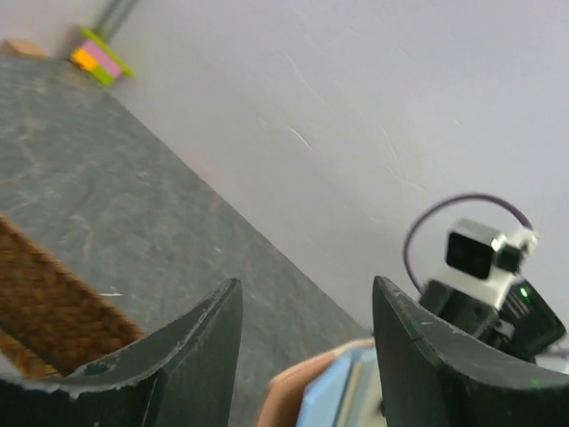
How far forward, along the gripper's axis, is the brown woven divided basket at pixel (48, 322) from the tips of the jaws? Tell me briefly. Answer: 5.6 centimetres forward.
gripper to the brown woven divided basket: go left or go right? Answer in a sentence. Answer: It's left for the brown woven divided basket.
